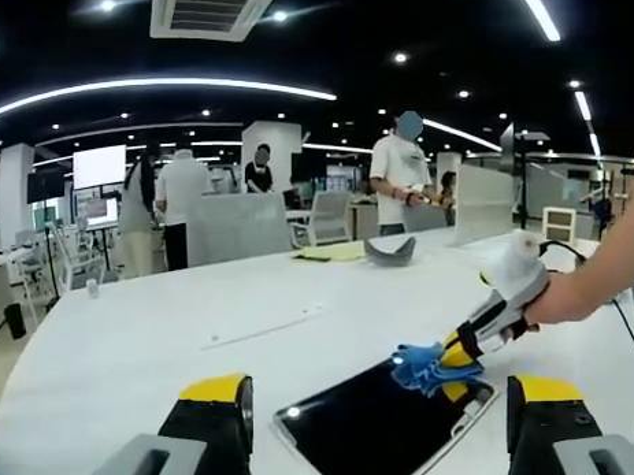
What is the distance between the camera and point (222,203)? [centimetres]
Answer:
~117.4 centimetres
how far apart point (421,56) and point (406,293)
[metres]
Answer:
~3.662 metres
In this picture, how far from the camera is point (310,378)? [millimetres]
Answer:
~366 millimetres
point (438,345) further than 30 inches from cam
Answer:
no
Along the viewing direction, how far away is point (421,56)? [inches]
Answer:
~122.0 inches
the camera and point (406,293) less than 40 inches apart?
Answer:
yes
